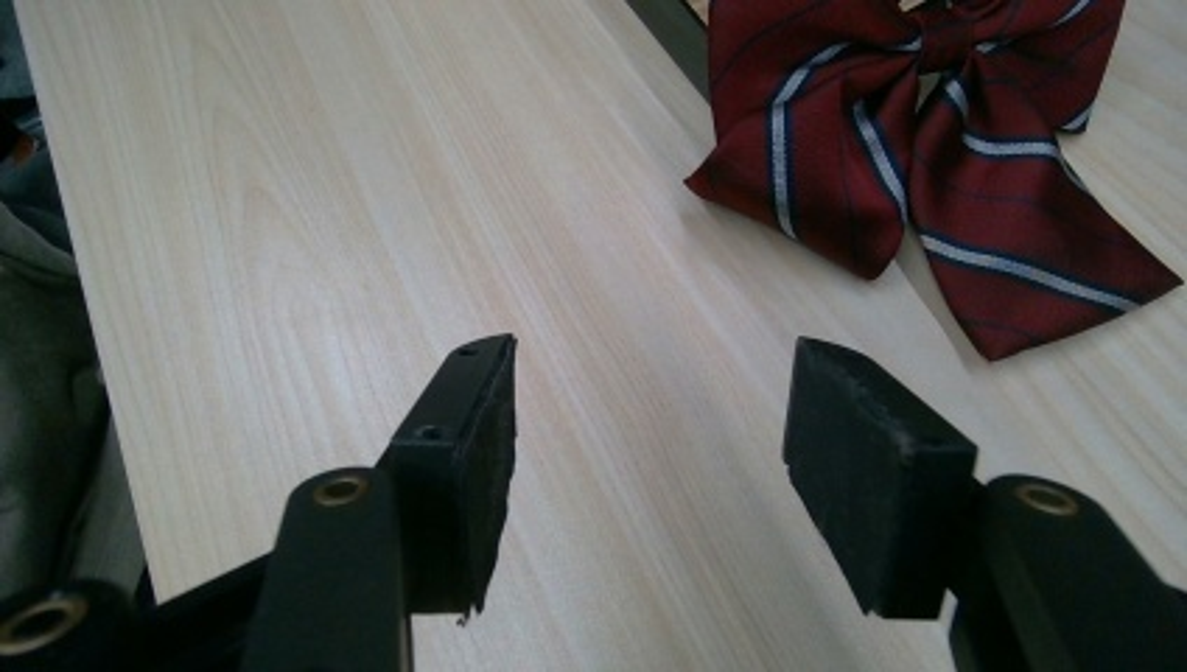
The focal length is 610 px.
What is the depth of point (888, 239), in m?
0.178
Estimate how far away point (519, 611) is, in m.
0.171
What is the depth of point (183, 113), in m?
0.242
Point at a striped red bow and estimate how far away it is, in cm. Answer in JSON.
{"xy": [925, 155], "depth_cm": 18.0}
